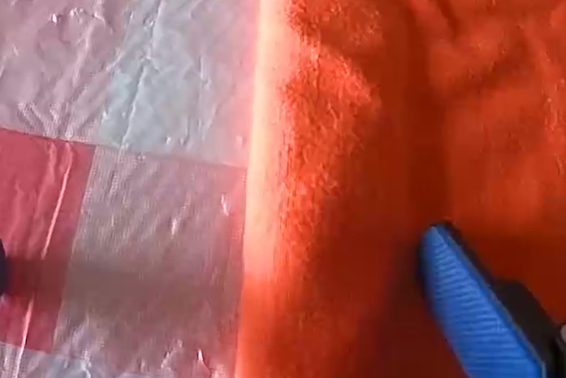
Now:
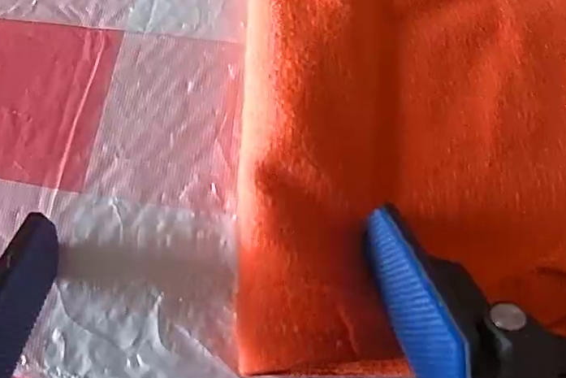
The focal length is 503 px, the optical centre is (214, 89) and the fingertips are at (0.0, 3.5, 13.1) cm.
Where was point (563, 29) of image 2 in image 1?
out of view
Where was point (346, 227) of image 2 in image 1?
out of view
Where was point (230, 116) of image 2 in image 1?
[222, 268]
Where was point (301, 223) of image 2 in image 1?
out of view
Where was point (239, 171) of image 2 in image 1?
[235, 335]
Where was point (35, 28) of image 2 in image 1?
out of view
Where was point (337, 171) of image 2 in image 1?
[352, 340]
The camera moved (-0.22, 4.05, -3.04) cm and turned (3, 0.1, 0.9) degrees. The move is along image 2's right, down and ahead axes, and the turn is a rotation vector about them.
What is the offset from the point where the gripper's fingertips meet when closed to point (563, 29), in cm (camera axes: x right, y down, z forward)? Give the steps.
In image 1: out of view, so can't triangulate
Estimated depth ≈ 15.3 cm
Right of the camera ≈ 13.0 cm
Down from the camera ≈ -2.2 cm
Offset = (right, down, depth) - fingertips = (13.0, -2.2, 15.3) - (0.0, 3.5, 13.1) = (13.0, -5.7, 2.2) cm
Between the fingers? no
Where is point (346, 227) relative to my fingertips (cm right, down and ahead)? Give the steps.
In image 1: out of view, so can't triangulate
Estimated depth ≈ 11.3 cm
Right of the camera ≈ 3.1 cm
Down from the camera ≈ 3.2 cm
Offset = (right, down, depth) - fingertips = (3.1, 3.2, 11.3) - (0.0, 3.5, 13.1) = (3.1, -0.3, -1.8) cm
Between the fingers? maybe
